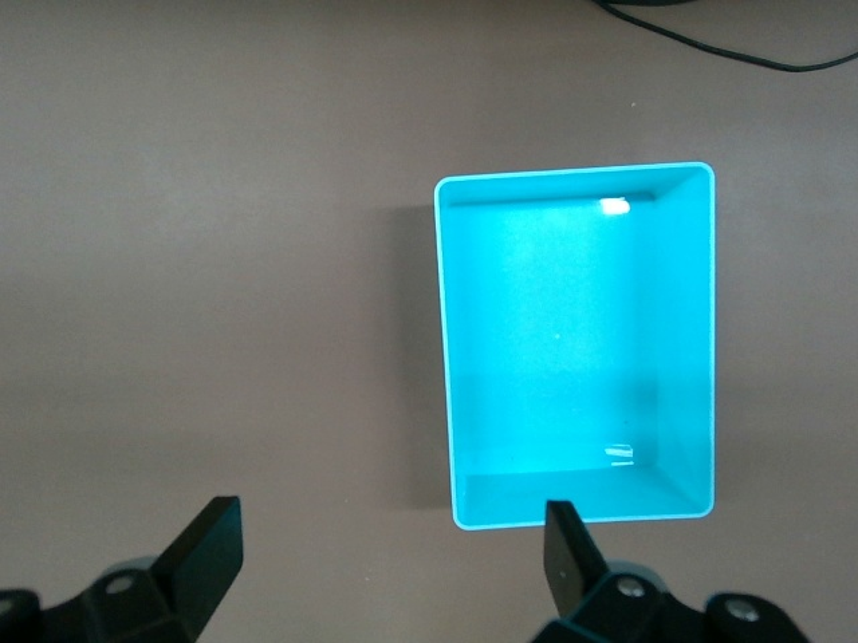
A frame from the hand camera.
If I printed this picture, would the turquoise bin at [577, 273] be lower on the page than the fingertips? no
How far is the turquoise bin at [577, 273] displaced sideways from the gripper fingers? 6.5 inches to the right
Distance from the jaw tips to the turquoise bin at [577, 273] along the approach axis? 15.2 inches
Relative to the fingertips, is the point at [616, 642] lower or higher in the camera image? lower
